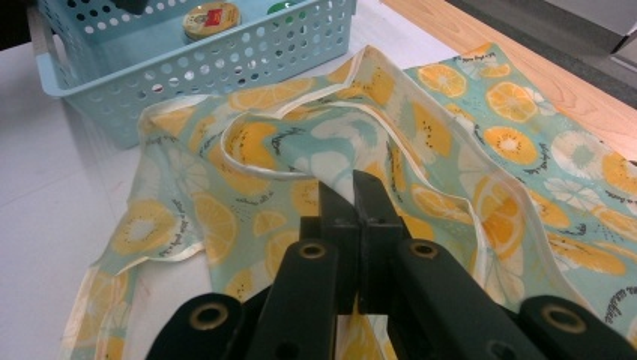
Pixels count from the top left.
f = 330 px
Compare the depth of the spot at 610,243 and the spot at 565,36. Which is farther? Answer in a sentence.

The farther one is the spot at 565,36.

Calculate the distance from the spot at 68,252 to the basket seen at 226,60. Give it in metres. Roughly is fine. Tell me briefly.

Around 0.21 metres.

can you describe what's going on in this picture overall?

a black gripper is reaching down to a crumpled piece of thin fabric printed with yellow and orange citrus slices on a pale teal background. behind it, a light blue plastic basket with round holes sits on a white surface with a few small items inside. there's also a wood-toned surface off to the upper right.

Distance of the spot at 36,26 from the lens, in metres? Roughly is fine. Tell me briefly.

0.29 metres from the camera.

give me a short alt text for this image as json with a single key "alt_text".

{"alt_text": "a black robot gripper over a fruit-print cloth, with a light blue basket behind it"}

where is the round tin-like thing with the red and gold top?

it's in the light blue plastic basket.

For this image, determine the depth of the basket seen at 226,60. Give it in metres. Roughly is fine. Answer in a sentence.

The basket seen at 226,60 sits about 0.30 metres away.

